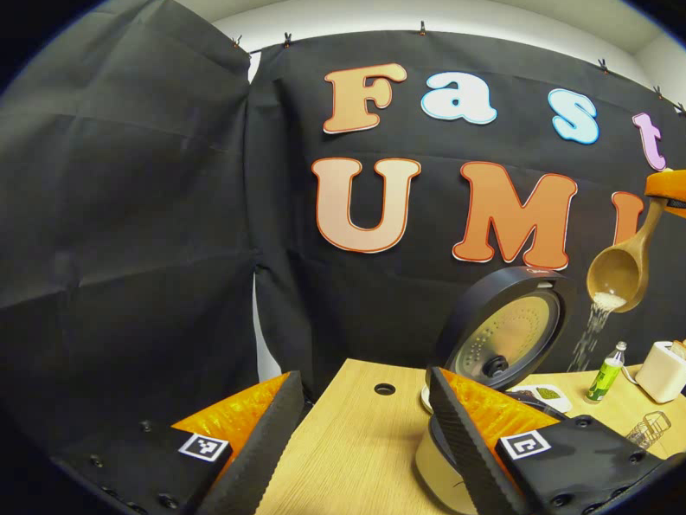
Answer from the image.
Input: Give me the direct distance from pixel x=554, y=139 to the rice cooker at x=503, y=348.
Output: Around 73.8 centimeters.
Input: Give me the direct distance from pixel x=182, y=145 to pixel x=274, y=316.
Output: Around 75.5 centimeters.
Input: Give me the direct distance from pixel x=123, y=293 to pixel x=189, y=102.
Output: Around 64.5 centimeters.
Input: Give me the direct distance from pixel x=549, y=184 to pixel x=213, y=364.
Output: Around 120.2 centimeters.
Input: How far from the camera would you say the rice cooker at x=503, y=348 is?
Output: Around 33.8 centimeters.
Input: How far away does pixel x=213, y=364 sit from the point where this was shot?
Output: Around 76.3 centimeters.
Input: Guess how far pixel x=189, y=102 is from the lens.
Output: Around 62.7 centimeters.
